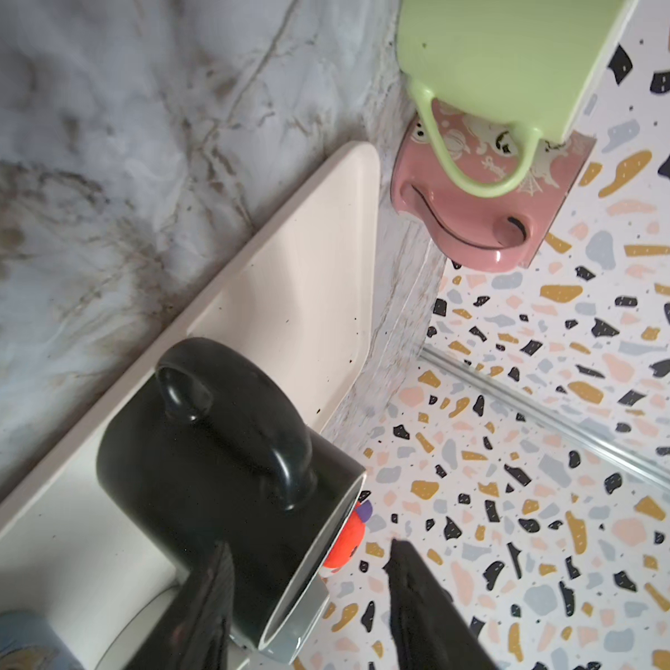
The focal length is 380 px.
Operator: If an object at the centre and the handle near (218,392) were listed from left to right, would the handle be listed after or before the centre object?
Robot: Before.
Operator: If the green mug and the handle were swept leftward together in the camera's view, which of the handle or the green mug would be at the back, liable to be bumped from behind?
Robot: The green mug.
Operator: For the handle and the green mug to be equally far from the camera by moving only the handle, should the handle go toward the camera or away from the camera?
Robot: Away from the camera.
Operator: Were the photo printed and hung upside down on a wall, which of the green mug or the handle would be seen nearer the floor?
Robot: The green mug.
Operator: Suppose you stand behind the camera facing the same way. Which shoulder, right or left, is the green mug farther from?
Robot: Left.
Operator: Scanning the photo bottom row first and moving up, which gets encountered later, the green mug or the handle?
Robot: The green mug.
